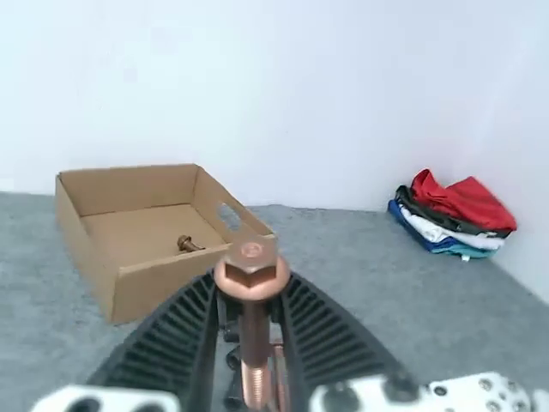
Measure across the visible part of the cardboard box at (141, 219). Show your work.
True size ≈ 20.7 cm
Edges: (73, 262), (211, 177)
Size in pixels = √((211 − 73)² + (262 − 177)²) = 162 px
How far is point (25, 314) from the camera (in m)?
0.344
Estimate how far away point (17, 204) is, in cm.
47.0
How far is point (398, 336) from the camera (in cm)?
46.9
